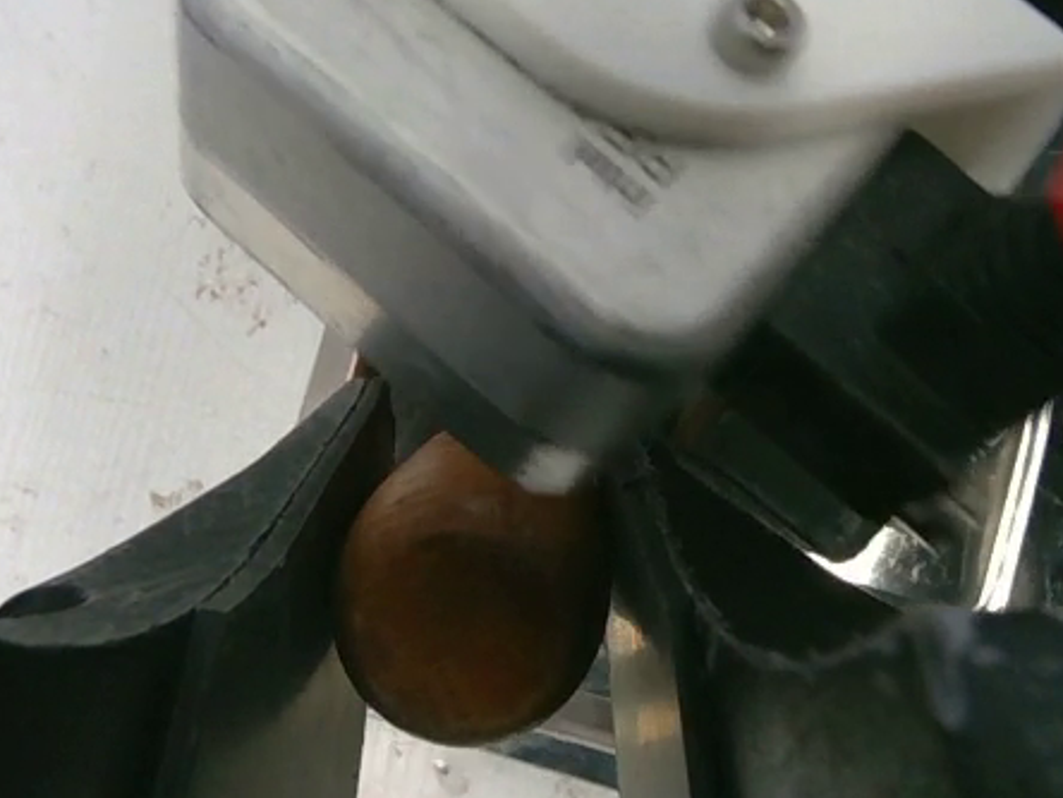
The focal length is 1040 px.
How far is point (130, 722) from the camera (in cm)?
5.6
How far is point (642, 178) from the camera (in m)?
0.063
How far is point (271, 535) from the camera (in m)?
0.091
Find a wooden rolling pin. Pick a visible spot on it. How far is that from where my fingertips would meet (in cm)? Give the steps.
Where the fingertips would meet: pixel (494, 411), depth: about 14.9 cm
Wooden rolling pin: pixel (475, 554), depth: about 9.9 cm
Forward = object depth - fingertip depth = 9.9 - 14.9 = -5.0 cm
Right of the fingertips: about 0.0 cm
Down from the fingertips: about 0.8 cm
Total distance = sqrt(forward^2 + right^2 + down^2) = sqrt((-5.0)^2 + 0.0^2 + 0.8^2) = 5.1 cm
